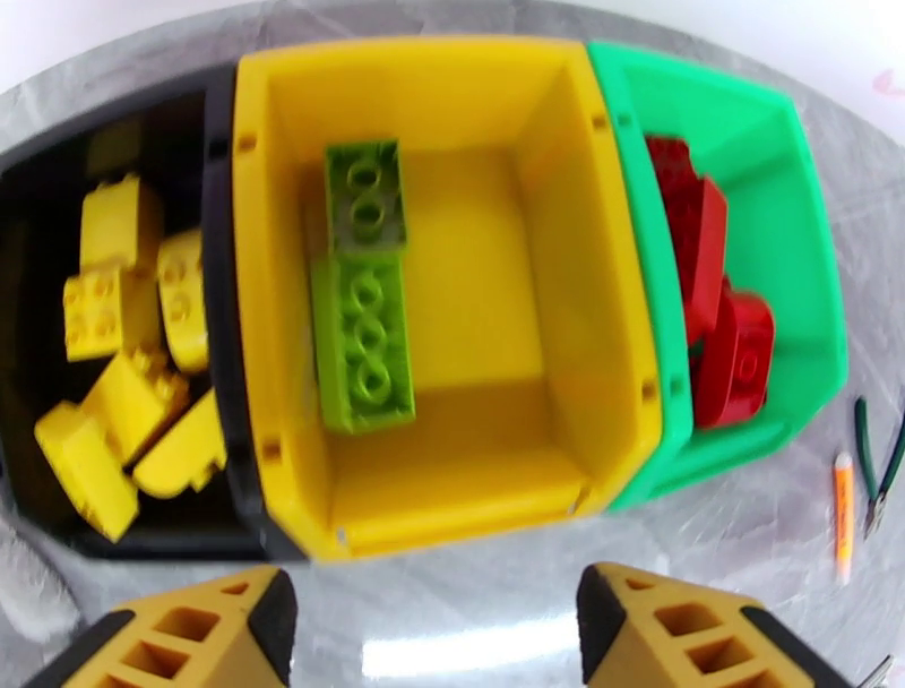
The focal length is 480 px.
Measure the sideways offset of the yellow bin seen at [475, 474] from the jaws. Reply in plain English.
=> The sideways correction needed to align the end effector with the yellow bin seen at [475, 474] is 1.3 cm right.
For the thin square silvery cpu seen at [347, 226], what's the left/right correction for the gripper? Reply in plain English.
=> The camera can't see the thin square silvery cpu from here.
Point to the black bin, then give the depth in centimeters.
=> [235, 452], 12.2 cm
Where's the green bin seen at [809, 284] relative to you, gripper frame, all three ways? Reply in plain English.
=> Reaching the green bin seen at [809, 284] means the fingers travel 17.1 cm right, 3.7 cm up and 10.4 cm forward.
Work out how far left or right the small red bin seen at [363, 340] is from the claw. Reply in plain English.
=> I can't see the small red bin here.
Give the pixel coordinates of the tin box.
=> I don't see any tin box in this image.
